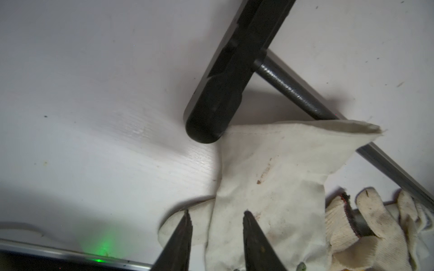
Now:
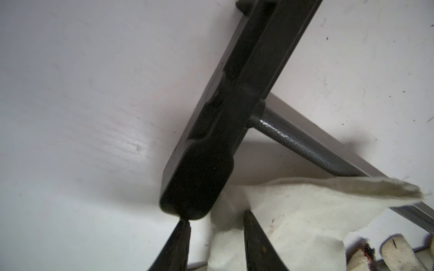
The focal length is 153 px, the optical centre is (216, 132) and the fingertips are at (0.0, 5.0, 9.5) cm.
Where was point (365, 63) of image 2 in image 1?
[346, 31]
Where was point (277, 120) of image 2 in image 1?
[274, 67]
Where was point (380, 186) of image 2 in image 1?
[352, 127]
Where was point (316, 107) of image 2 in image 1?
[306, 66]
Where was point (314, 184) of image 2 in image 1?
[303, 123]
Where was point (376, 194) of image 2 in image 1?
[349, 132]
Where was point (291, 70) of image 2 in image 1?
[287, 33]
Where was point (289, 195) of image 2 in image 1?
[284, 136]
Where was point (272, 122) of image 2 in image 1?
[271, 68]
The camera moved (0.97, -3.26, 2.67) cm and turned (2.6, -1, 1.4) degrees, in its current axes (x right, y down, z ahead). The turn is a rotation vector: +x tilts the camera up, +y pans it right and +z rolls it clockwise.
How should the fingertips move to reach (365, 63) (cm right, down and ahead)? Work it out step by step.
Match in image 1: (346, 31)
Lens distortion: small, but non-square pixels can throw off triangulation
Estimated depth ≈ 10.1 cm
Right of the camera ≈ 9.9 cm
Down from the camera ≈ -4.3 cm
Offset = (right, down, depth) - fingertips = (9.9, -4.3, 10.1) - (0.0, 5.0, 9.5) = (9.9, -9.3, 0.6) cm
Would the fingertips close on that exact spot? no
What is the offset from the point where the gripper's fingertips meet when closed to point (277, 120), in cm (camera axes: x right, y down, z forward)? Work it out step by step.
Match in image 1: (274, 67)
Lens distortion: small, but non-square pixels can throw off triangulation
Estimated depth ≈ 7.9 cm
Right of the camera = (x - centre x) · depth / focal length = (277 - 216) · 7.9 / 153 = 3.1 cm
Down from the camera = (y - centre y) · depth / focal length = (120 - 132) · 7.9 / 153 = -0.6 cm
Offset = (right, down, depth) - fingertips = (3.1, -0.6, 7.9) - (0.0, 5.0, 9.5) = (3.1, -5.6, -1.6) cm
Would the fingertips close on that exact spot? no
